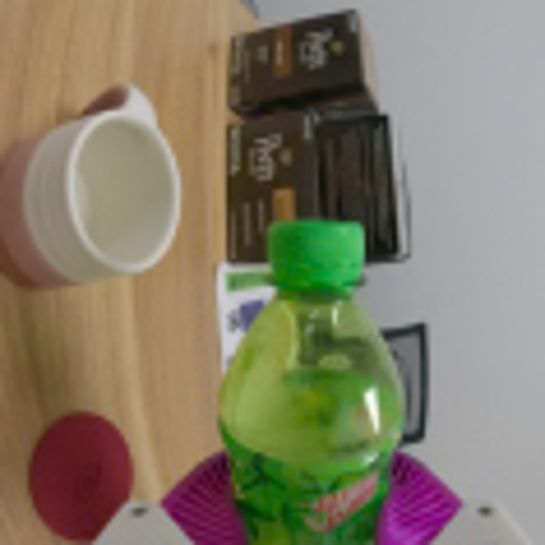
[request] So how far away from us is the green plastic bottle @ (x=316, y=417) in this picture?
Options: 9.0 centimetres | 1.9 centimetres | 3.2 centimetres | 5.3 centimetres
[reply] 9.0 centimetres
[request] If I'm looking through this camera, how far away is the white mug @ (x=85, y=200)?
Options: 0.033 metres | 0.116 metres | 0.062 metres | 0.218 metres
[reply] 0.218 metres
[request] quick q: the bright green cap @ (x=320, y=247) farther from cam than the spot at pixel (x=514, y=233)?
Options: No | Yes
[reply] No
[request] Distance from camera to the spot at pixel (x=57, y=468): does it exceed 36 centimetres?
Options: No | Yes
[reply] No
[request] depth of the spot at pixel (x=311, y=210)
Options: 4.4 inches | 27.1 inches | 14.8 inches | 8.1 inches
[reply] 14.8 inches
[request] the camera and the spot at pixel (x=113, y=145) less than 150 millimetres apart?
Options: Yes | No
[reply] No
